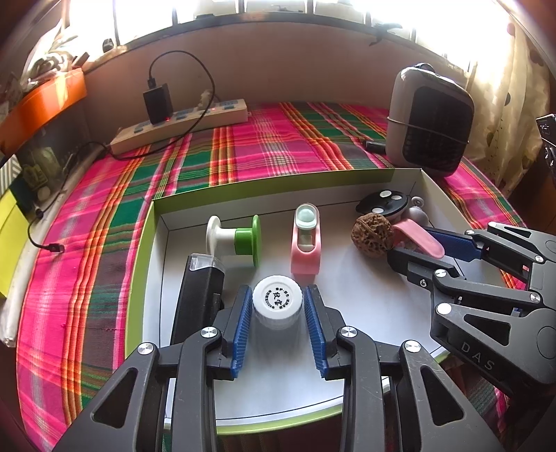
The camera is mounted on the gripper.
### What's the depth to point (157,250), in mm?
136 mm

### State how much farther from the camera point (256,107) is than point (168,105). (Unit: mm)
85 mm

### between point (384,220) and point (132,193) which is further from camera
point (132,193)

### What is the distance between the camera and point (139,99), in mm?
316 mm

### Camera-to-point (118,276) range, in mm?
137 mm

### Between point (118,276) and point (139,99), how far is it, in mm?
405 mm

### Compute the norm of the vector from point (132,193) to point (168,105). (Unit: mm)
200 mm

